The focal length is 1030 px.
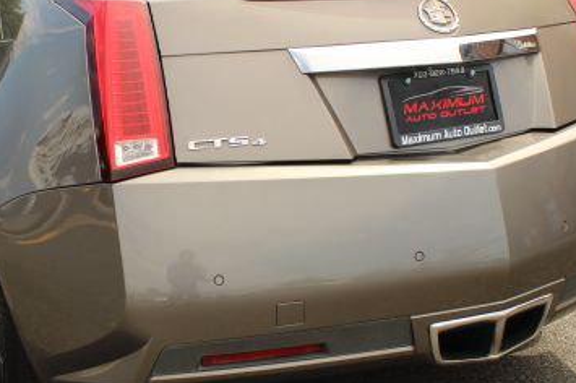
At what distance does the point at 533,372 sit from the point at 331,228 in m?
1.58

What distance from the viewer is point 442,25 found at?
117 inches

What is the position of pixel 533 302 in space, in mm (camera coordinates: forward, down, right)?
(2891, 305, 671)

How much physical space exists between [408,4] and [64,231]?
116 cm

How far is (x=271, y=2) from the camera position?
9.33ft

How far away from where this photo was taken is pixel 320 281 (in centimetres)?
259

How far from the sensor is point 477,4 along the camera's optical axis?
10.1 feet

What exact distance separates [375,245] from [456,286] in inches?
10.1

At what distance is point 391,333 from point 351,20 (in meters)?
0.86

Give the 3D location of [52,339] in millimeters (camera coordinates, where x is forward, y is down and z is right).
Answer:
(2790, 407, -644)

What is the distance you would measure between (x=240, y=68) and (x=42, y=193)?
64 centimetres

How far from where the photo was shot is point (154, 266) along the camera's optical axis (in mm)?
2522

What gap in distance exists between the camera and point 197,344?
2.57 m

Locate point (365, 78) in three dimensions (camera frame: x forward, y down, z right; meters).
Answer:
(2.82, -0.31, 0.21)

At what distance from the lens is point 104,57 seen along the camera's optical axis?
2688 millimetres

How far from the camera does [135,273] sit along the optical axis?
99.4 inches

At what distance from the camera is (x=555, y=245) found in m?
2.90

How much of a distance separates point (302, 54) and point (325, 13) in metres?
0.16
